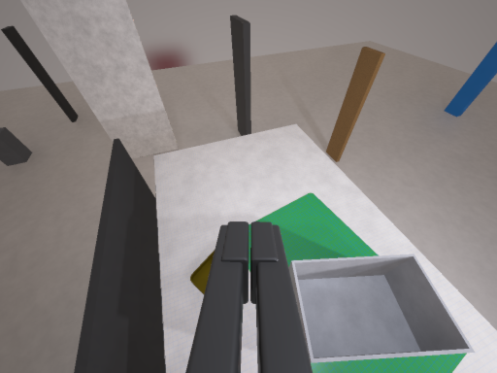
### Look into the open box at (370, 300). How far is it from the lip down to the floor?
Around 13 cm.

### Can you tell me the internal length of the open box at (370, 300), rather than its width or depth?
Around 26 cm.

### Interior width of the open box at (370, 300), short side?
Around 15 cm.

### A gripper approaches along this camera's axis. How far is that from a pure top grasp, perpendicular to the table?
Around 41 deg.

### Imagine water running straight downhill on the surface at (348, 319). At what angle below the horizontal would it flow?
Around 0 deg.

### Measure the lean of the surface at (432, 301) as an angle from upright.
Around 0 deg.

